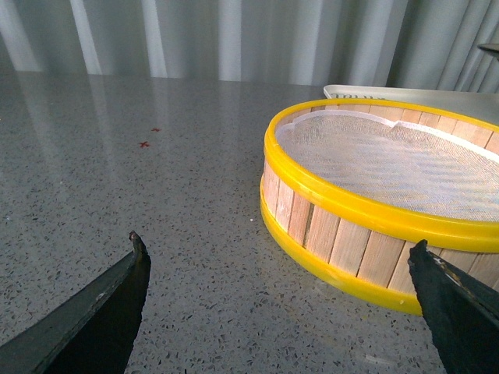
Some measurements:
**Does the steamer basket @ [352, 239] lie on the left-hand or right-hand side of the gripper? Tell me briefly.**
Looks like right.

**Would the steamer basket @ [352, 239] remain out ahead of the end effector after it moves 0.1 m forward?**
Nope

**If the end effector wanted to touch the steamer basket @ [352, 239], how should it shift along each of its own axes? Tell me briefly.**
Go 0.051 m right, 0.044 m down and 0.064 m forward.

